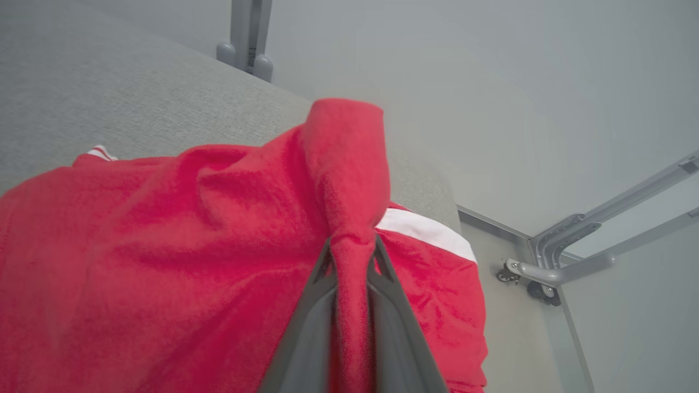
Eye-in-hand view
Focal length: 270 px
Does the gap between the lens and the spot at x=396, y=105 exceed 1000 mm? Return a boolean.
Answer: false
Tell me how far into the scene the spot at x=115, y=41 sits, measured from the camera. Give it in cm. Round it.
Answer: The depth is 29 cm.
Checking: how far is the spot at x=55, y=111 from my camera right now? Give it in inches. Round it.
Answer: I'd say 8 in.
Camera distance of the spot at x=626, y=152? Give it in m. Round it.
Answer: Looks like 0.53 m.
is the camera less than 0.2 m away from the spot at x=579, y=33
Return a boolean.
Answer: false
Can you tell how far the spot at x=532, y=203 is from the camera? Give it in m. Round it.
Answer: Roughly 0.67 m from the viewpoint.
